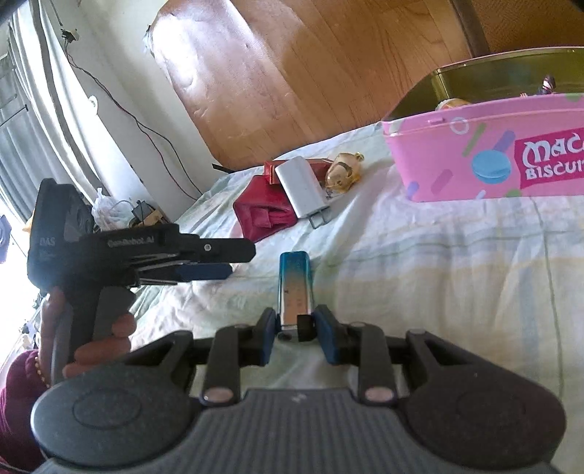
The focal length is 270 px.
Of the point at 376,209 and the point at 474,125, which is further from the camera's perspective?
the point at 376,209

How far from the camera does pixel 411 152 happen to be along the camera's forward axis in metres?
0.175

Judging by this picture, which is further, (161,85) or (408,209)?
(161,85)

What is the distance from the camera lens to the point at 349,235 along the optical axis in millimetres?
209

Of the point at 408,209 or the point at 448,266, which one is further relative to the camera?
the point at 408,209

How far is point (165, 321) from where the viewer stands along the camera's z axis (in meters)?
0.276

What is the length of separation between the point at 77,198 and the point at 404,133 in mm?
269

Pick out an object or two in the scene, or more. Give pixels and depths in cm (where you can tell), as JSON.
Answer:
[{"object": "slim blue-and-silver lighter", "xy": [295, 287]}, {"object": "bedsheet", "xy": [456, 276], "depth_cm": 12.6}]

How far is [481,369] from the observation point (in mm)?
57

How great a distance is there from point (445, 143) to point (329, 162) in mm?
195

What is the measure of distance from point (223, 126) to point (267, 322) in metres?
0.686

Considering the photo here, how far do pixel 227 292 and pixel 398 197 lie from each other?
17.4 cm

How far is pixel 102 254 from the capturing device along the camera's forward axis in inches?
5.64

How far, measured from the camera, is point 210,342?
0.086 m

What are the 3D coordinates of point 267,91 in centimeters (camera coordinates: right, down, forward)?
(-6.9, -35.2, 52.3)

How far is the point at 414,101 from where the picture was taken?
24.3cm

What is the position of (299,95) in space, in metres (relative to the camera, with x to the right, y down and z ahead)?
(0.000, -0.325, 0.502)

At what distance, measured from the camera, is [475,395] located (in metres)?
0.048
